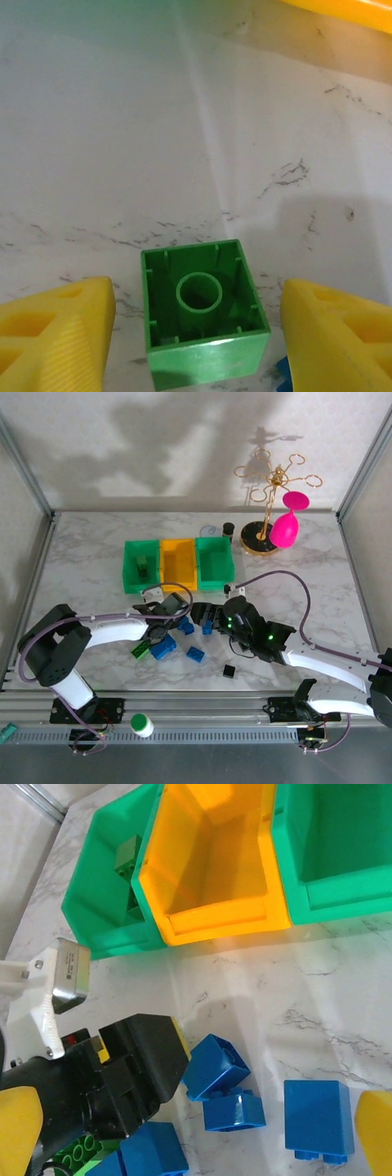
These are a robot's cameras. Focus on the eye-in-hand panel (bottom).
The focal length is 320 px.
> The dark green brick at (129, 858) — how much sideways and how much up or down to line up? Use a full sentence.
For a straight-on approach to the dark green brick at (129, 858), shift the end effector 77 mm to the left and 50 mm up.
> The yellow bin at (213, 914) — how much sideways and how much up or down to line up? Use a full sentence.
For a straight-on approach to the yellow bin at (213, 914), shift the end effector 11 mm to the right and 12 mm up.
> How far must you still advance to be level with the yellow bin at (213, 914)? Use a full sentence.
The remaining forward travel before the fingers are even with the yellow bin at (213, 914) is 196 mm.
